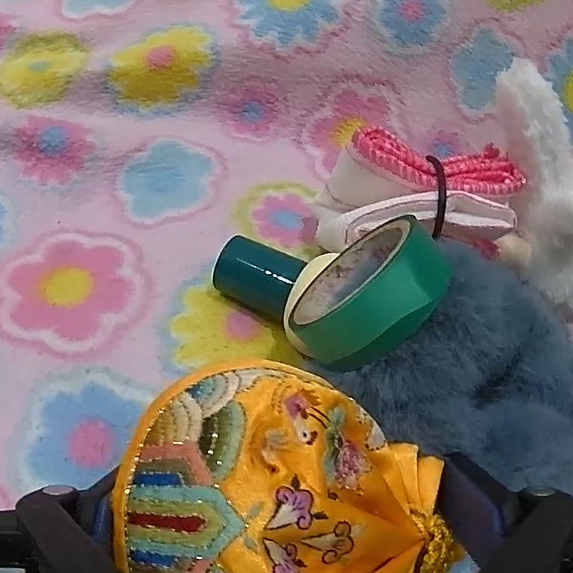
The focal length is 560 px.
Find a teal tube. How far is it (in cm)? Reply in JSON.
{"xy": [261, 276], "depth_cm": 20.0}
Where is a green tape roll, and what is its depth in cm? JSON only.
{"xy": [366, 294], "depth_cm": 13.7}
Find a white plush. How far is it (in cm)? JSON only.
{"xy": [559, 205], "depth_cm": 19.6}
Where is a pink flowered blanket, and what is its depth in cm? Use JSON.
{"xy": [1, 145], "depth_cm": 22.8}
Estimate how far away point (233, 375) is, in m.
0.12
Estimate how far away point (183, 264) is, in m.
0.22
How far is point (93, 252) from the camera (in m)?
0.21
